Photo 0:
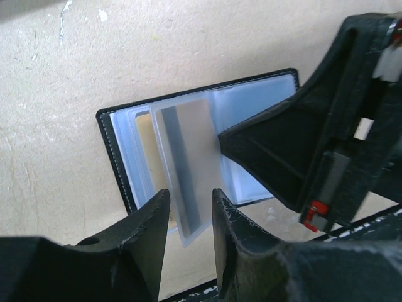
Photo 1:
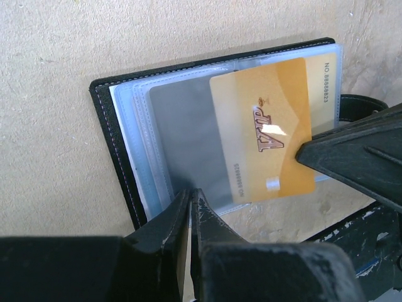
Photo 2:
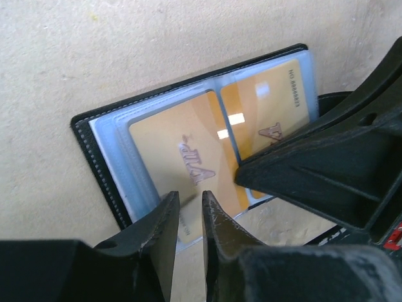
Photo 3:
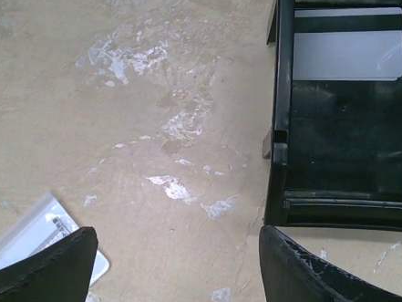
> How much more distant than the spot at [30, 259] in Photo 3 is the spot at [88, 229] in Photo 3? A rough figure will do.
35 millimetres
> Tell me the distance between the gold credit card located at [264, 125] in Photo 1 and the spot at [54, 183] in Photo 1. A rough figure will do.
123 millimetres
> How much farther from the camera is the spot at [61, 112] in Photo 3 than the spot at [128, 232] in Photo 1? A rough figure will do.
147 millimetres
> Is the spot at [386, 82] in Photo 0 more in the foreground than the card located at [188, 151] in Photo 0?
yep
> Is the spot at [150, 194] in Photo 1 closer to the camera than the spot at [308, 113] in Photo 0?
nope
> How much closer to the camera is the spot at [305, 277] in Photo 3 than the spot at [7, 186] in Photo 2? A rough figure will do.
40 millimetres
